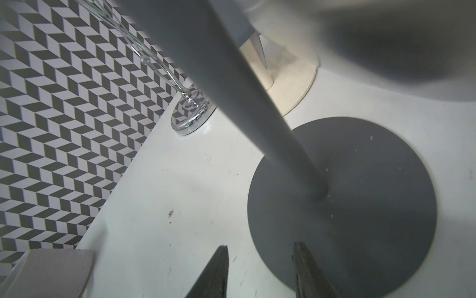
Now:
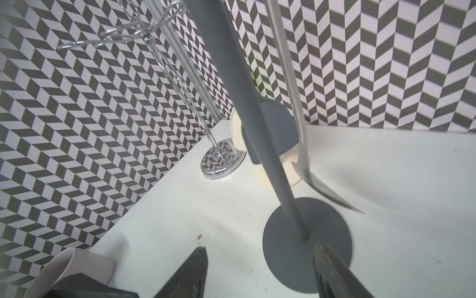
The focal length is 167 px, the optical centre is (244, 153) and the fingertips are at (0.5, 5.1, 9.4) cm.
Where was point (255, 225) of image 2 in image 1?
[237, 185]
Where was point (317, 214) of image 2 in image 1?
[342, 142]
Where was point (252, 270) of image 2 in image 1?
[235, 258]
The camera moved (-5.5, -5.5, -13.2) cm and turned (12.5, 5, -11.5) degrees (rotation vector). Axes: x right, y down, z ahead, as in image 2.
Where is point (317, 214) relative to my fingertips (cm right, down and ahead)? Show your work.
Same point in image 1: (342, 142)
Lens distortion: small, but non-square pixels can throw off triangulation
Estimated depth ≈ 28.7 cm
Right of the camera ≈ 12.5 cm
Down from the camera ≈ 9.7 cm
Offset = (right, down, depth) - fingertips = (12.5, 9.7, 28.7) - (0.5, 5.1, 9.4) = (12.0, 4.6, 19.3) cm
Between the fingers? no
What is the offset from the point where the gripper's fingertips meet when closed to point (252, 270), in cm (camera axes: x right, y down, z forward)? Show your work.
Same point in image 1: (235, 258)
Lens distortion: small
With the camera's turn undone = (235, 258) rotated by (-12.5, -5, 11.5) degrees = (188, 313)
Disparity in x = 188 - 252 = -64 px
Pixels from centre = 188 - 244 = -56 px
Depth = (focal length · move right - pixels from centre · move ahead) / disparity = (167 · (-5.5) - (-56) · (-13.2)) / (-64) = (-918.5 - 739.2) / (-64) = -1657.7 / (-64) = 25.9 cm
Right of the camera ≈ 1.2 cm
Down from the camera ≈ 16.9 cm
Offset = (right, down, depth) - fingertips = (1.2, 16.9, 25.9) - (0.5, 5.1, 9.4) = (0.7, 11.8, 16.5) cm
Between the fingers? no
